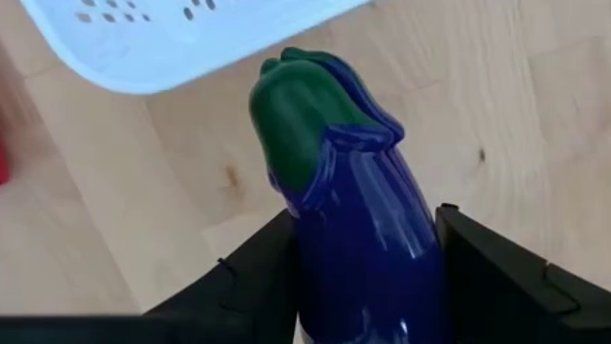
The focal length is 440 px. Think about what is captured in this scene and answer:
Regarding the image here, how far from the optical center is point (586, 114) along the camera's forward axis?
22.8 cm

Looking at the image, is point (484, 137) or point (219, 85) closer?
point (219, 85)

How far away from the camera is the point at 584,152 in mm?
235

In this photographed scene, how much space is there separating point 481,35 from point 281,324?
18.7 cm

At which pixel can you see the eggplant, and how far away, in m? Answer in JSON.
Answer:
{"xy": [353, 217], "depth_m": 0.082}

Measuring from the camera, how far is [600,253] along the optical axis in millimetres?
256

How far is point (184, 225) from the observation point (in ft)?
0.74

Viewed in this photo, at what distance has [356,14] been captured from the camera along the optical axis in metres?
0.20

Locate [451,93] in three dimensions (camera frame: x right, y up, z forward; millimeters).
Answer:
(75, 40, 217)

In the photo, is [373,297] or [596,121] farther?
[596,121]

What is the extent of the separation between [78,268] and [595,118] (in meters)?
0.29

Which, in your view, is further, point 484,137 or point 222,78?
point 484,137

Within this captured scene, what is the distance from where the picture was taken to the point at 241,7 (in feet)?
0.63

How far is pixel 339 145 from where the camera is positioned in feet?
0.27

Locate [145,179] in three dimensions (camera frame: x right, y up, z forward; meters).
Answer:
(-0.078, -0.003, 0.217)

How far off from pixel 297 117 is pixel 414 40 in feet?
0.47

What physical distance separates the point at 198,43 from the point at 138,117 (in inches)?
1.80

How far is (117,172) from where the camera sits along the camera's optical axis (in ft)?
0.70
